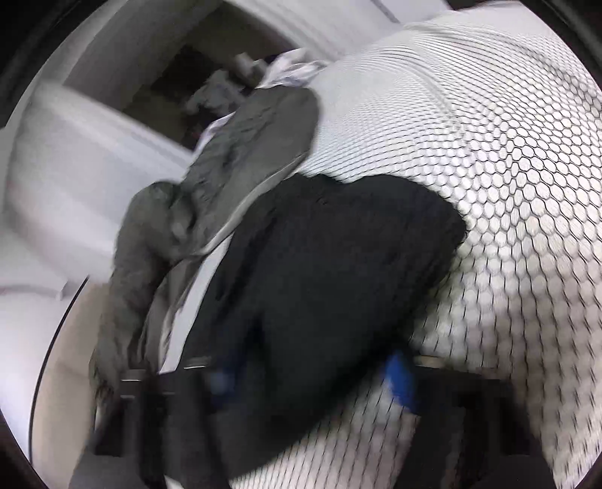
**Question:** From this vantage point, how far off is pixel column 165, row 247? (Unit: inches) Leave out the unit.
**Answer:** 25.7

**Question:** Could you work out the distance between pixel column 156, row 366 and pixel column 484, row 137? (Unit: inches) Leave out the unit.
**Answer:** 38.5

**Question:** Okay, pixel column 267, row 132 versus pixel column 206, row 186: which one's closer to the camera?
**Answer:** pixel column 267, row 132

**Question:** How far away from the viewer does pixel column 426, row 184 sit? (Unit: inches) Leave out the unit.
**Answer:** 5.5

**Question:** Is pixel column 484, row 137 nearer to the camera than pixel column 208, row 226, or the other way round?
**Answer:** pixel column 484, row 137

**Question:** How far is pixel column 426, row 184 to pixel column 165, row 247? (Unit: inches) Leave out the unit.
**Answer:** 29.6

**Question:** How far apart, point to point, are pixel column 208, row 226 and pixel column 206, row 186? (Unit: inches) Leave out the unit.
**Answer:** 7.9

